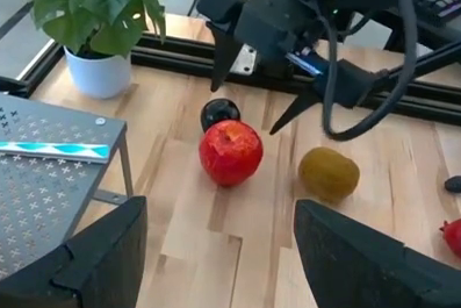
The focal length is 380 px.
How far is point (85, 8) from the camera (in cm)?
41.5
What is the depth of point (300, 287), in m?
0.404
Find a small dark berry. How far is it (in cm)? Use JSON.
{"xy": [456, 184], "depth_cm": 49.0}
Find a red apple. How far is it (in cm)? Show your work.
Location: (229, 143)
Edges: (208, 129), (252, 174)
Apparent span = sqrt((252 - 208)^2 + (174 - 129)^2) = 63 px
True span: about 7.6 cm
Depth = focal length * true span / apparent span = 380 * 7.6 / 63 = 45.8 cm
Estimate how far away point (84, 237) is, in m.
0.078
